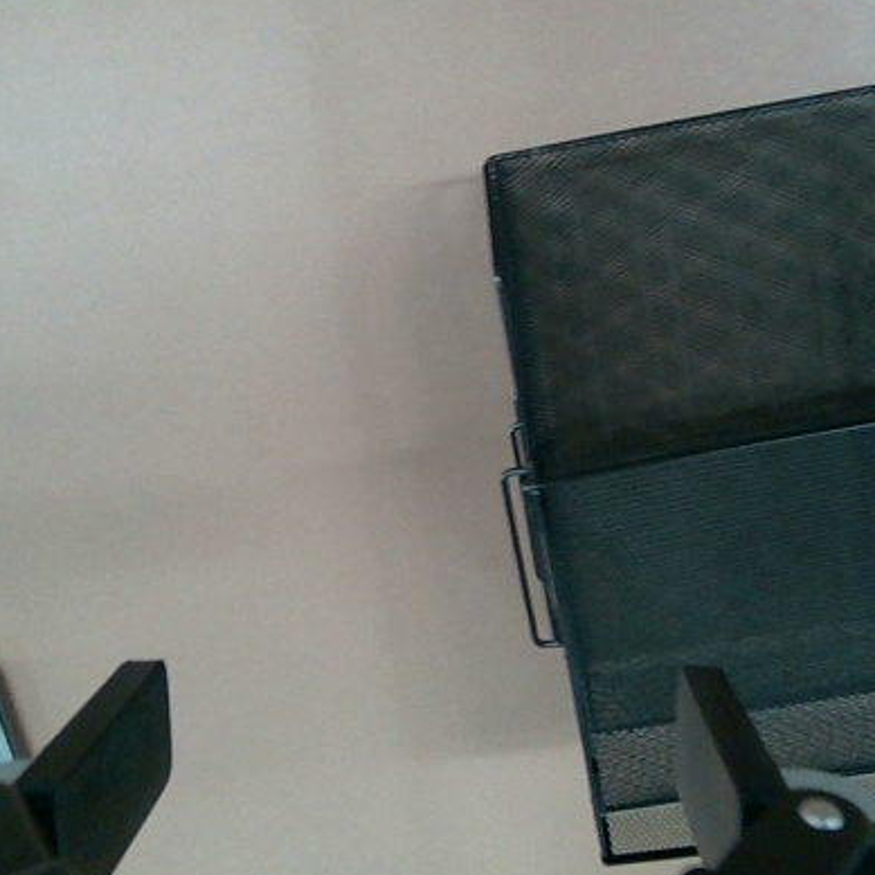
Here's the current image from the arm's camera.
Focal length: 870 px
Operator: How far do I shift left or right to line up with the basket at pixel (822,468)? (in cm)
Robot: 21.3 to the right
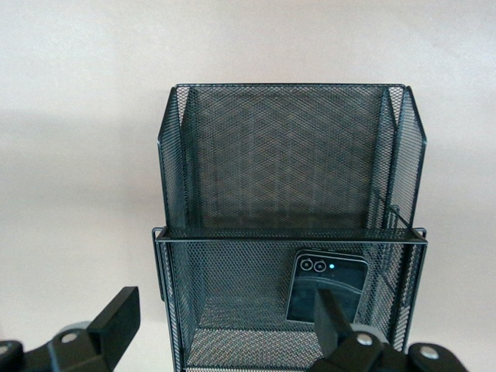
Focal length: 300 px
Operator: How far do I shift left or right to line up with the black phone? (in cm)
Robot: 10.1 to the right
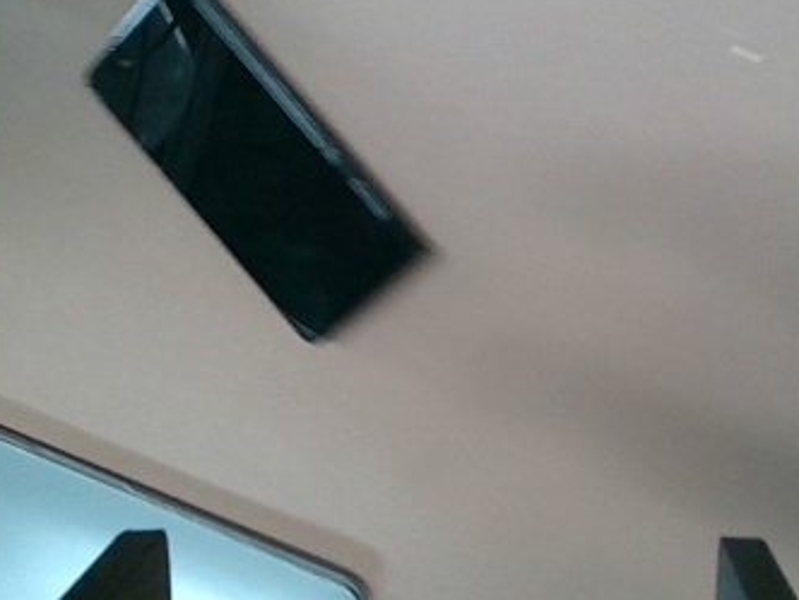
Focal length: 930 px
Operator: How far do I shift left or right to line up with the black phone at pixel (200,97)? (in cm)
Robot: 12.2 to the left
